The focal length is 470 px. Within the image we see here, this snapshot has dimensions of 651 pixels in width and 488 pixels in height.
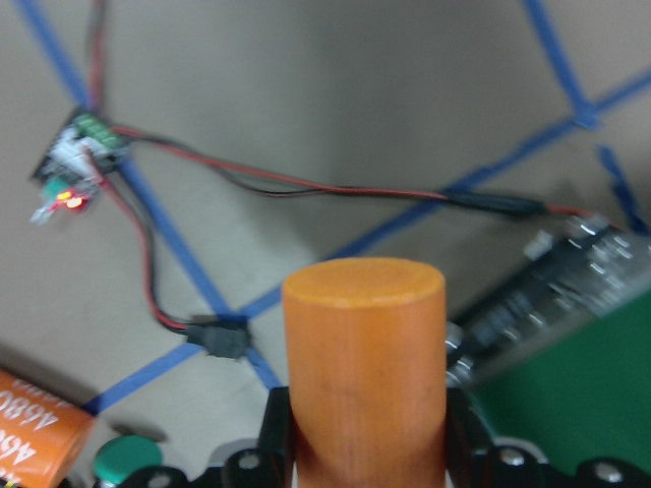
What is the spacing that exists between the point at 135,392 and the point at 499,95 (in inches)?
11.20

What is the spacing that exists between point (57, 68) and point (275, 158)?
130 millimetres

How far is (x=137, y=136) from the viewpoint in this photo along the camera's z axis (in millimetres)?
269

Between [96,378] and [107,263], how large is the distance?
0.244 feet

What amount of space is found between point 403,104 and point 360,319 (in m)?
0.18

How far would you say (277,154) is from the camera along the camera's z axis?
27.4 cm

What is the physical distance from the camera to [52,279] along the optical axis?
282 millimetres

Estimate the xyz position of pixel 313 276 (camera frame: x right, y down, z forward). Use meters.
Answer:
(-0.004, 0.009, 0.141)

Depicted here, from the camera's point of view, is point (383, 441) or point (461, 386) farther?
point (461, 386)

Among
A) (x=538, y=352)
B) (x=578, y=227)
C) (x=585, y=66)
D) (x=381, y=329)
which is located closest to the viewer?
(x=381, y=329)

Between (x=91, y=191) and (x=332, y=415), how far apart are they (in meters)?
0.21

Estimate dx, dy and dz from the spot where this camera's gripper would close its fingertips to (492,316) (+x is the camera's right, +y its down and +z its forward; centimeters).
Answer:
(6.6, -2.3, 6.6)

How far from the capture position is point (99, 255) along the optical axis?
0.28 meters

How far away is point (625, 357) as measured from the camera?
22.1 cm

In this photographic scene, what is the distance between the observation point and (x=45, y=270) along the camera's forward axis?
281 millimetres

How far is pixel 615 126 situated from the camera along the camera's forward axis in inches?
10.85

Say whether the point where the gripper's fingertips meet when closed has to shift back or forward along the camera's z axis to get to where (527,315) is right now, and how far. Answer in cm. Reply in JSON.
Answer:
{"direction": "forward", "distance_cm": 7.0}

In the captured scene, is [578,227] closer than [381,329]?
No

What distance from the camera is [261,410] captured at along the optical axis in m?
0.30

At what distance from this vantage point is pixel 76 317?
0.29 meters

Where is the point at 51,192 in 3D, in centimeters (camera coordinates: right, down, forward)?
(-15.7, -3.0, 26.6)

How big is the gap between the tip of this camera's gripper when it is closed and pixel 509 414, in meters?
0.10

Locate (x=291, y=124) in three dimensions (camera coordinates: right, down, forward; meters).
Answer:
(-0.021, -0.070, 0.271)

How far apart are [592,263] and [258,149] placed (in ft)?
0.62

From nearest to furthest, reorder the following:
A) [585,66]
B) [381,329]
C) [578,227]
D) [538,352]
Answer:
[381,329] < [538,352] < [578,227] < [585,66]

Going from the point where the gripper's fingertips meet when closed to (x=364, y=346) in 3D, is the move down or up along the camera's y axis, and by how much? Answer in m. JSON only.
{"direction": "up", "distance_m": 0.032}

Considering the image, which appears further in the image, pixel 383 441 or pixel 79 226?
pixel 79 226
